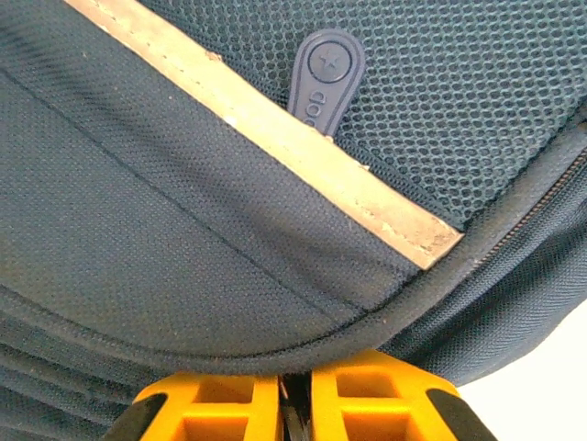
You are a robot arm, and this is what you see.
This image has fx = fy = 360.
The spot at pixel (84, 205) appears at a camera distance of 7.8 cm.
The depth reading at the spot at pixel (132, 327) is 7.7 cm.
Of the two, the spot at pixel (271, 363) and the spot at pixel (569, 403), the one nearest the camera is the spot at pixel (271, 363).
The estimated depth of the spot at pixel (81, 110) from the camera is 8.1 cm.
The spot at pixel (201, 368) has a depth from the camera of 7.2 cm.
